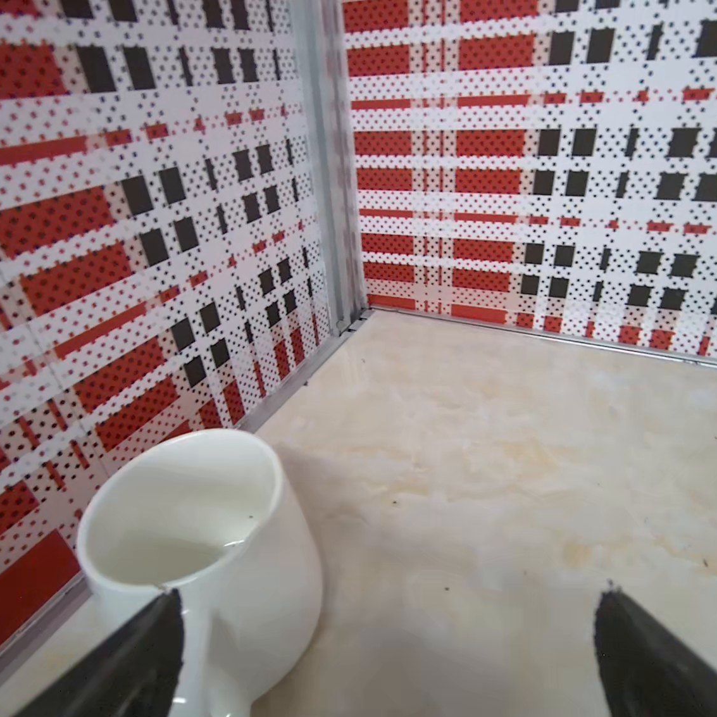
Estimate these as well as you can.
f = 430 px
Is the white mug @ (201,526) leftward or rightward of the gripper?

Left.

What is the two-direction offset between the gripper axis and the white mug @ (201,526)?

3.9in left, then 3.2in down.

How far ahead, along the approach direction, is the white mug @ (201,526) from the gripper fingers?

4.4in.

